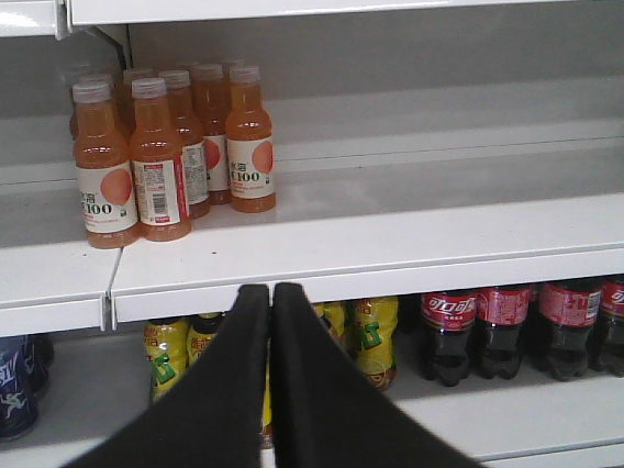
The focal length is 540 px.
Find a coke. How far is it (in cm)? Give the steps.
Position in the image: (446, 311)
Endpoints: (424, 337), (467, 337)
Apparent span = 467 - 424 = 43 px
True span ≈ 6.2 cm
Depth = focal length × true span / apparent span = 540 × 6.2 / 43 = 77.9 cm
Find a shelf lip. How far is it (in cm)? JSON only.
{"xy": [156, 3], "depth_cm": 47.2}
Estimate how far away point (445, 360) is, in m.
0.83
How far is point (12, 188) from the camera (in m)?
0.87
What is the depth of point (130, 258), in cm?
64.8
